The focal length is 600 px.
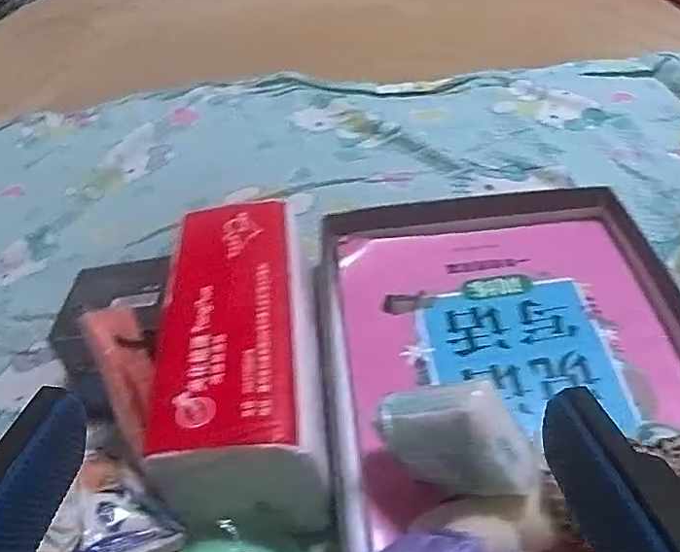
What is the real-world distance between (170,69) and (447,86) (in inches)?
14.45

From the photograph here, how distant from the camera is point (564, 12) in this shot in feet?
2.58

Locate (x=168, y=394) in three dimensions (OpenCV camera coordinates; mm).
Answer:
(-78, 55, 266)

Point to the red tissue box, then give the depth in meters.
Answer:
(234, 338), 0.287 meters

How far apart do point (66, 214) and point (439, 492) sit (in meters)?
0.43

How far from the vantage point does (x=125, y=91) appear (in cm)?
70.4

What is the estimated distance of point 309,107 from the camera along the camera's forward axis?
2.061 feet

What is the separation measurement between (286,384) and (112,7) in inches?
40.04

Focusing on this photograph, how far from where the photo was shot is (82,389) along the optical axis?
352mm

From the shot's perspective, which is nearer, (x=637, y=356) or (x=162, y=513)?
(x=162, y=513)

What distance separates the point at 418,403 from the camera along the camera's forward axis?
267mm

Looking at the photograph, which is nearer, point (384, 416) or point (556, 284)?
point (384, 416)

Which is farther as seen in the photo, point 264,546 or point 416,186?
point 416,186

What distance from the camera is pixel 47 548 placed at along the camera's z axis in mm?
237

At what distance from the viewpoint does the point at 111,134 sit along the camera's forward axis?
2.066 ft

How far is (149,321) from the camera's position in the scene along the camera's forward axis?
33.2 centimetres

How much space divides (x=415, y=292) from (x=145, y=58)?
0.59 metres

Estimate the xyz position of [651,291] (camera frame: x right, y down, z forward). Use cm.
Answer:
(21.7, 1.4, 38.0)
